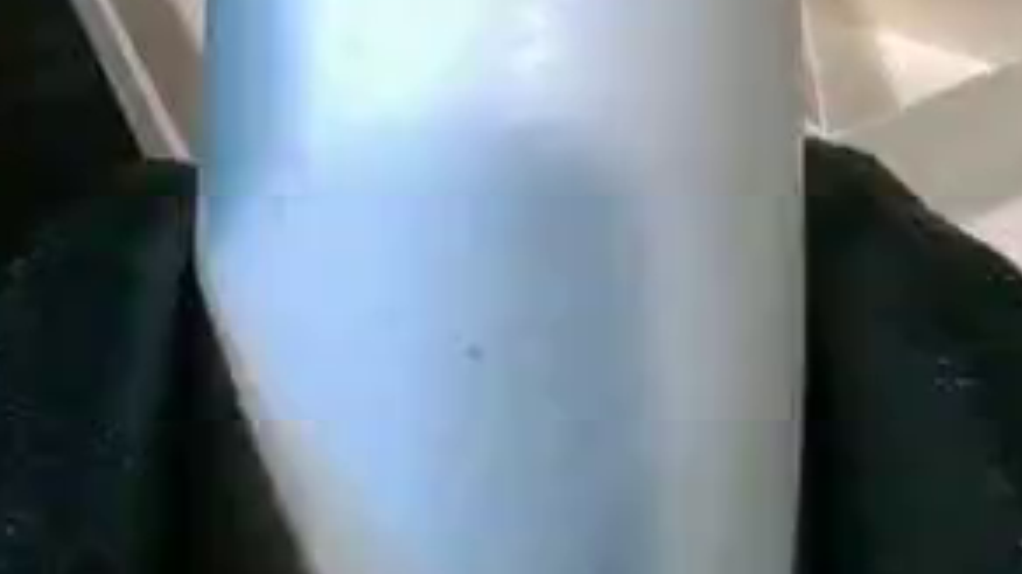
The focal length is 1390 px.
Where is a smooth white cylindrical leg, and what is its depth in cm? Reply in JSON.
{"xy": [498, 225], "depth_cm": 7.5}
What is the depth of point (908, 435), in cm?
7.3
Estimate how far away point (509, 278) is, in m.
0.07
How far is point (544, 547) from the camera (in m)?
0.07
